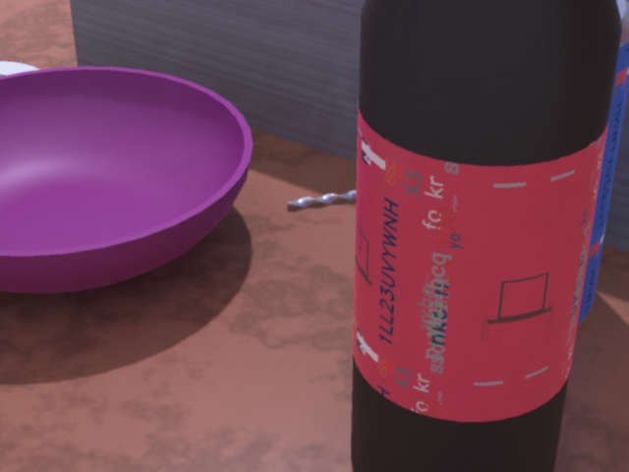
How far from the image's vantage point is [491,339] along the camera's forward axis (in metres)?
0.284

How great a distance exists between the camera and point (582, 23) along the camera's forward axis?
0.248m

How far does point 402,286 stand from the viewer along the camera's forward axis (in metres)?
0.284

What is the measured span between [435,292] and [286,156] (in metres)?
0.227

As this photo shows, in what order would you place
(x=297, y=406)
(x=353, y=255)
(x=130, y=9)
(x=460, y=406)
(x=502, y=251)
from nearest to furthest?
(x=502, y=251)
(x=460, y=406)
(x=297, y=406)
(x=353, y=255)
(x=130, y=9)

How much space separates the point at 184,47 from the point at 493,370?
0.279 metres

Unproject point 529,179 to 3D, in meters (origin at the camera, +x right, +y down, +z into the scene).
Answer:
(0.048, -0.013, 0.260)

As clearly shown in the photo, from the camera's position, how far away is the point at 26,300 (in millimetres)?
410

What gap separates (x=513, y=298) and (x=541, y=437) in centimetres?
5.3

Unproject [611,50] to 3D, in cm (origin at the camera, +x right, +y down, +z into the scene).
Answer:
(6.6, -4.1, 25.7)

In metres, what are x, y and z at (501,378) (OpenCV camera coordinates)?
(0.047, 0.036, 0.291)

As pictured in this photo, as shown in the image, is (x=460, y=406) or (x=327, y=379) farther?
(x=327, y=379)

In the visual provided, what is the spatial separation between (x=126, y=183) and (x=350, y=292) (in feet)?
0.370

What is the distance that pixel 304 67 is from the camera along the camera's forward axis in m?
0.486

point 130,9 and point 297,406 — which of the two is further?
point 130,9

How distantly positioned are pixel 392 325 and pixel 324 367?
0.298 ft

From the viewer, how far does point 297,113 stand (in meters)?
0.500

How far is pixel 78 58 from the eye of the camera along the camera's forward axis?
566 mm

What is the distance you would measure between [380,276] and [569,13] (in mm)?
81

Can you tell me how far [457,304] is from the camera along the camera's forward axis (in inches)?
10.98

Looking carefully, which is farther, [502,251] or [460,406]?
[460,406]

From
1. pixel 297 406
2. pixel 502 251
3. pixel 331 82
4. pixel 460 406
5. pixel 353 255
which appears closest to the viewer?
pixel 502 251

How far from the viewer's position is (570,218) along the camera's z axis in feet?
0.897
